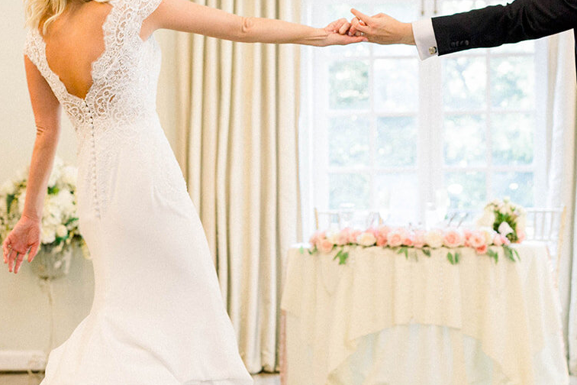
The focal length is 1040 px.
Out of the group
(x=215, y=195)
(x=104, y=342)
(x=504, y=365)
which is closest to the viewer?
(x=104, y=342)

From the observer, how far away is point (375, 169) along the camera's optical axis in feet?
22.7

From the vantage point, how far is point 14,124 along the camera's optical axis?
6856mm

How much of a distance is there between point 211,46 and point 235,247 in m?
1.27

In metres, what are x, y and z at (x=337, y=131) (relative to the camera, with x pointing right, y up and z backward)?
(0.33, 0.41, -7.00)

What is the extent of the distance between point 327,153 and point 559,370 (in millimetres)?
2437

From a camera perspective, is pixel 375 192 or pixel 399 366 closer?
pixel 399 366

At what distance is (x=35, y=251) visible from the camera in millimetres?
3051

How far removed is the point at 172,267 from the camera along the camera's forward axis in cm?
271

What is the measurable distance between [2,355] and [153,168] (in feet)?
14.7

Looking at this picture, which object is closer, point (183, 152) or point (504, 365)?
point (504, 365)

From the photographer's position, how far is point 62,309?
678cm

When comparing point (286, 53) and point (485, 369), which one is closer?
point (485, 369)

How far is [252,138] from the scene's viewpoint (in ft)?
21.6

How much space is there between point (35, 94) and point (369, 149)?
167 inches

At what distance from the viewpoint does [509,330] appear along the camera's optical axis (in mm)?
4938

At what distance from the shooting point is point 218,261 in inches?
257

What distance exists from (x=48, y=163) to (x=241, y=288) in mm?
3593

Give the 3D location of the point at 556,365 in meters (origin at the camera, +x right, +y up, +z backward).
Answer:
(1.31, -0.85, -5.11)

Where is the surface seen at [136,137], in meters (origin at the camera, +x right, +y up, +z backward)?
(-0.39, 0.14, -2.72)

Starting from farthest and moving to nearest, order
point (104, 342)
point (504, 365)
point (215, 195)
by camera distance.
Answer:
1. point (215, 195)
2. point (504, 365)
3. point (104, 342)

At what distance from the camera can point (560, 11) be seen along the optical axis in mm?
2888

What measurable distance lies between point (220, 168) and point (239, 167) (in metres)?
0.12
